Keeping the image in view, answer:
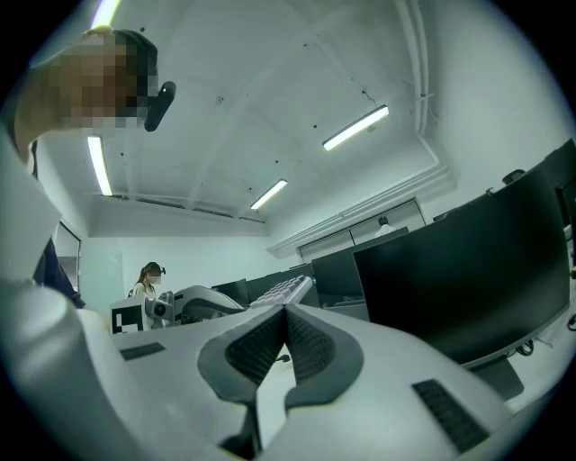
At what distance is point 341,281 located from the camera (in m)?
0.687

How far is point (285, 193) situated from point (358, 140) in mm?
2329

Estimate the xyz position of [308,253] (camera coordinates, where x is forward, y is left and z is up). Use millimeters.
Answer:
(4264, -631, -617)

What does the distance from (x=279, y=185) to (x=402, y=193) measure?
2683mm

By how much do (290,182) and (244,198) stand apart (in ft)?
4.571

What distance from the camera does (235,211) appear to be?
4154mm

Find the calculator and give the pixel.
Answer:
(284,289)

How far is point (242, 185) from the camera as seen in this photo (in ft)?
10.672

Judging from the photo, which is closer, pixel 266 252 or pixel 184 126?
pixel 184 126

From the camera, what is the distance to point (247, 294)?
3.383ft

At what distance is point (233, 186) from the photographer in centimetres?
320.5

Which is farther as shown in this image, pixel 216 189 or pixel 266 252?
pixel 266 252

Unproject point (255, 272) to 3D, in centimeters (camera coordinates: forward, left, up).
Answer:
(388.7, 98.6, -113.5)

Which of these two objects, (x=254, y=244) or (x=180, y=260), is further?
(x=254, y=244)

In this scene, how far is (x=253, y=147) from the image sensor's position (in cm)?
230.7

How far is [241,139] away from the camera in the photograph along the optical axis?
208.7cm

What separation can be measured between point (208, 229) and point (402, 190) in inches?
190.50

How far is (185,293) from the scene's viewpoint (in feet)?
0.525
